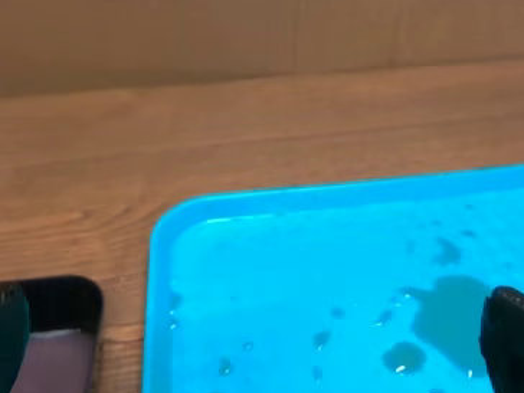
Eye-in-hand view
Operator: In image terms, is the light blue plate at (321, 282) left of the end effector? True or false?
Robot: false
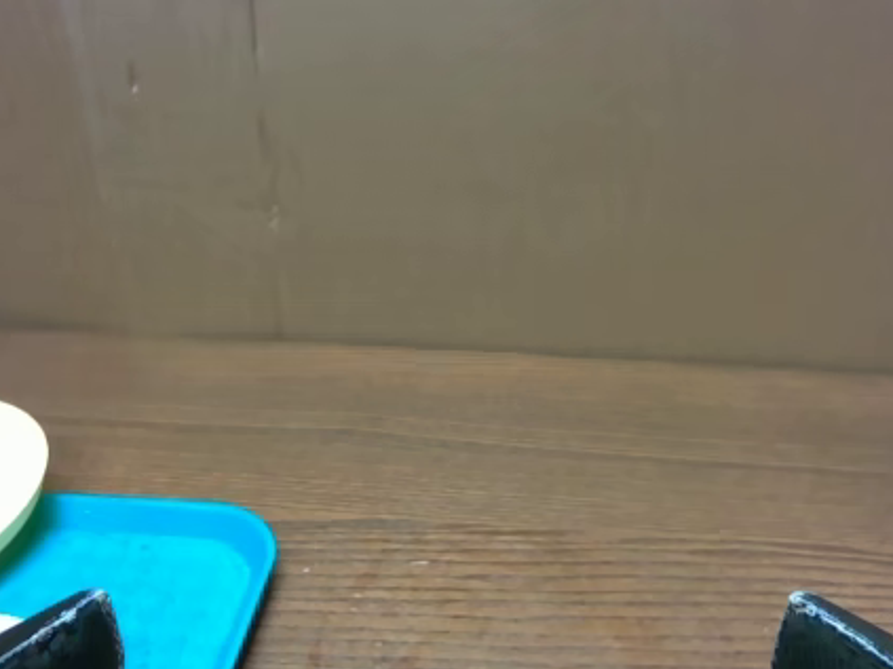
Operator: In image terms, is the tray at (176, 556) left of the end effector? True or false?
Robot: true
